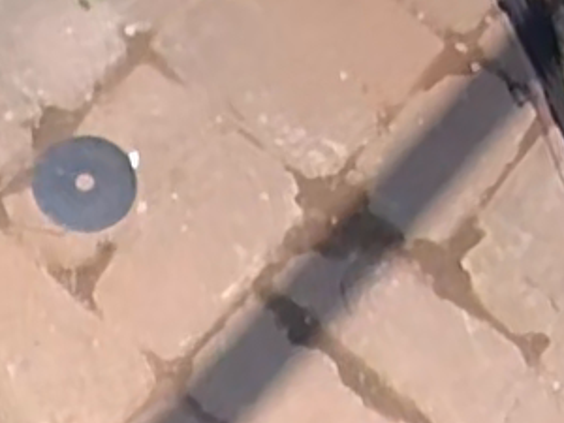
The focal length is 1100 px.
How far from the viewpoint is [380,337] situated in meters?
0.937

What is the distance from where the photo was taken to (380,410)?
2.984ft

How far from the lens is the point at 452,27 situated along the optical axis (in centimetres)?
109.8

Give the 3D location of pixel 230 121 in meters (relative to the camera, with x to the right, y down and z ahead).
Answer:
(-0.047, -0.082, 0.997)

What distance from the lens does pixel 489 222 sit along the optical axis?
1009mm

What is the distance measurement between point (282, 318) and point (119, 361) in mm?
141

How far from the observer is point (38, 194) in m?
0.936

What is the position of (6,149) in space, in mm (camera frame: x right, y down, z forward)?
(-241, -53, 945)

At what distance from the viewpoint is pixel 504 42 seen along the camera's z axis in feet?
3.589

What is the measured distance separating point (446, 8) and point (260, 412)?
1.486 ft

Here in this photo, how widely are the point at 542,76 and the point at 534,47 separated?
0.110 ft

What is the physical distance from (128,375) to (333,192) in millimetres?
247

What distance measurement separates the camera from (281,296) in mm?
938

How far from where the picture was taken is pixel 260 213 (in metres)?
0.968

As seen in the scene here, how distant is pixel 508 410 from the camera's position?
93.9 centimetres

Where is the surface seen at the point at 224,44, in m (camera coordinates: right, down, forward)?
(-0.054, -0.159, 1.041)
